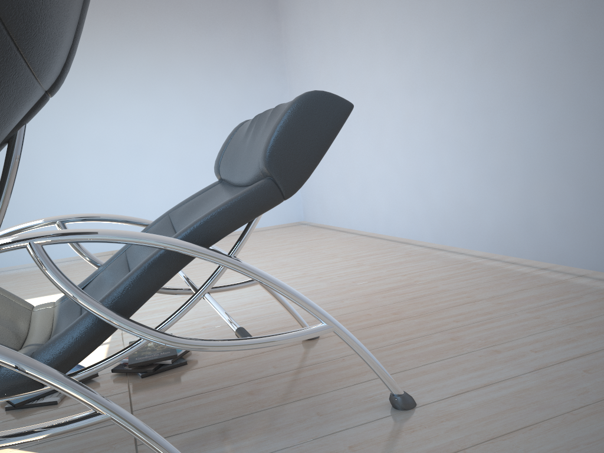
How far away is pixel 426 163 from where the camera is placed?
394 centimetres

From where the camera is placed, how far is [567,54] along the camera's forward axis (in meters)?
2.65

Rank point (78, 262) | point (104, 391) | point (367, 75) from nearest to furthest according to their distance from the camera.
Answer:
1. point (104, 391)
2. point (367, 75)
3. point (78, 262)

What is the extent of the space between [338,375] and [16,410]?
1158 millimetres

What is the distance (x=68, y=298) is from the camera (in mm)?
1811

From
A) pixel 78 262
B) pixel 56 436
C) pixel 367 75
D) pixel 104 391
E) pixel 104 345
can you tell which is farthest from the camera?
pixel 78 262

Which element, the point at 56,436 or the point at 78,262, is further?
the point at 78,262

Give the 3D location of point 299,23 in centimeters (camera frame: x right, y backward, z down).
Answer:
(-3, -581, -226)

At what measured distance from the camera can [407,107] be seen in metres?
4.06

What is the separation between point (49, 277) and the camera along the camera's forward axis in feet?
3.94

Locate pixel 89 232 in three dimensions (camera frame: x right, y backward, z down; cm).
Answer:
(-50, -122, 1)

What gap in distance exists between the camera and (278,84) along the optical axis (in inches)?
251

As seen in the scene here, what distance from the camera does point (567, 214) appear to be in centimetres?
280

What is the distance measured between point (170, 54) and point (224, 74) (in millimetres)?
642

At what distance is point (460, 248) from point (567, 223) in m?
0.96

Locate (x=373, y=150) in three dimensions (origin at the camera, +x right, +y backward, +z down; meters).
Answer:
(0.64, -4.67, -0.68)

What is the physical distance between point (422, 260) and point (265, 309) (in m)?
1.32

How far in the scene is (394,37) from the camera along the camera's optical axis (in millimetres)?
4087

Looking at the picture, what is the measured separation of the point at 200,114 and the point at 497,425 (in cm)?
530

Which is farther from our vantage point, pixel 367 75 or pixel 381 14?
pixel 367 75

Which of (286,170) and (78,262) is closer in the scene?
(286,170)

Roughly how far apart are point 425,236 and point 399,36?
1561 millimetres

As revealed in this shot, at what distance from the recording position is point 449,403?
5.13 feet
